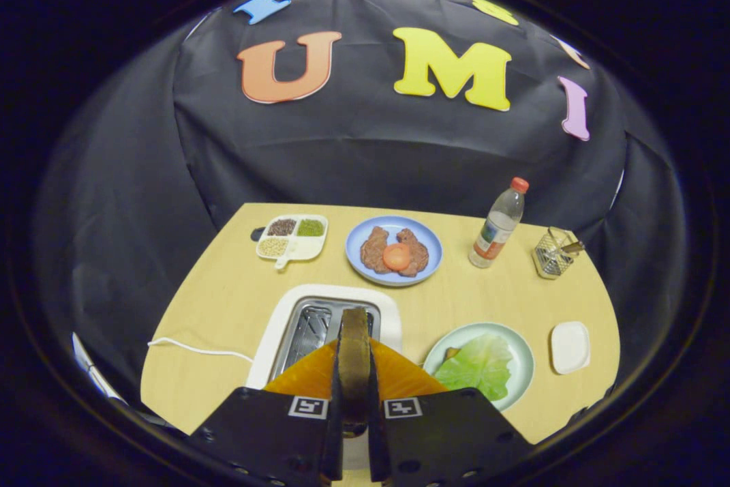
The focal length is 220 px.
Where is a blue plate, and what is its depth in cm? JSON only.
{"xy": [357, 237], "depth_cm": 48.7}
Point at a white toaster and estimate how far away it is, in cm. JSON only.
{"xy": [281, 330], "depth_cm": 16.9}
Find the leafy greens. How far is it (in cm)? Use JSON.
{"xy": [479, 365], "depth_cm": 23.6}
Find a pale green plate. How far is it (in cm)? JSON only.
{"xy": [524, 357], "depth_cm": 23.9}
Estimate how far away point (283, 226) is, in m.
0.518
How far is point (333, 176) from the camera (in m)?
0.660
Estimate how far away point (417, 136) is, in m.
0.543
